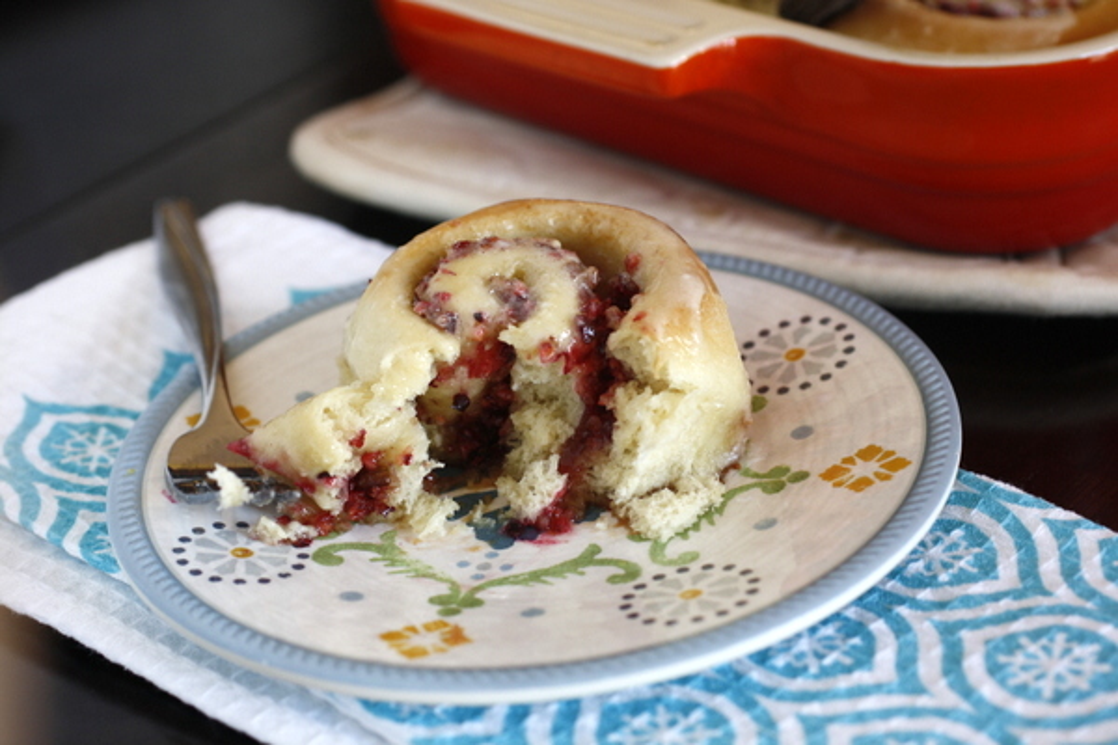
Input: I need to know which is nearer the camera, the floral patterned plate at (593, 576) or the fork handle.
[A] the fork handle
[B] the floral patterned plate
Output: [B]
Input: What width must the gripper clear to close on the partially eaten pastry?
[A] 50mm
[B] 81mm
Output: [B]
Input: In the real world, how long is the partially eaten pastry?
[A] 87mm
[B] 125mm
Output: [B]
Input: Before I go further, how long is the floral patterned plate at (593, 576)?
[A] 469mm
[B] 296mm
[C] 743mm
[D] 187mm
Output: [D]
Input: depth from camera for the metal fork at (211, 367)
[A] 486mm
[B] 737mm
Output: [A]
Input: Estimate depth: the partially eaten pastry.
[A] 459mm
[B] 848mm
[C] 1568mm
Output: [A]
